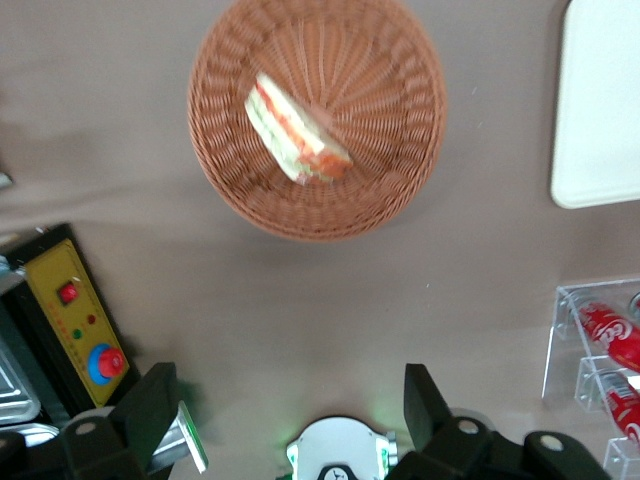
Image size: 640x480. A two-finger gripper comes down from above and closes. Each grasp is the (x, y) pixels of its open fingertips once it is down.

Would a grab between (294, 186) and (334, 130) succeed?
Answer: Yes

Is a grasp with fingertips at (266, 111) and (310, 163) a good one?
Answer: No

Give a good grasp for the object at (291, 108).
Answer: [[269, 162], [310, 111]]

